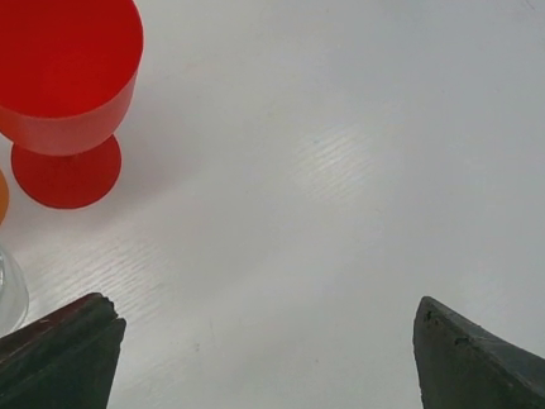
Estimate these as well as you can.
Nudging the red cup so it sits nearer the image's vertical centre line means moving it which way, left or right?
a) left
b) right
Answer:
b
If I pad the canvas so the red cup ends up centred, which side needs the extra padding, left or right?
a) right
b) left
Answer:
b
